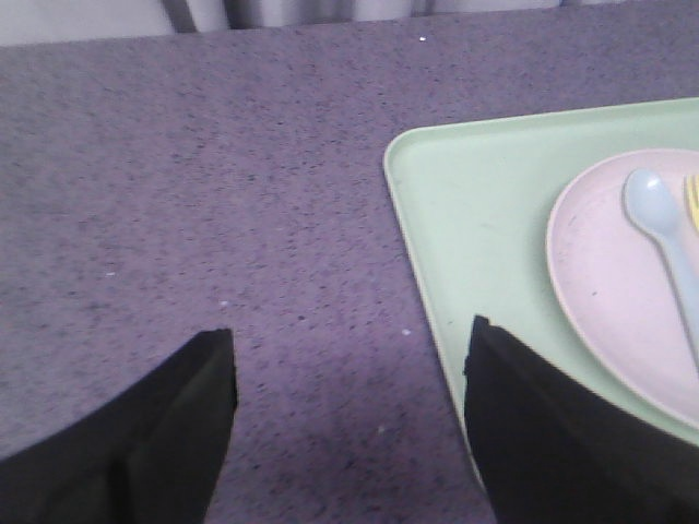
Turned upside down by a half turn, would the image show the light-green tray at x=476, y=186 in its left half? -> yes
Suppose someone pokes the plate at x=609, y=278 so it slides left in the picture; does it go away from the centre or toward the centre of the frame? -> toward the centre
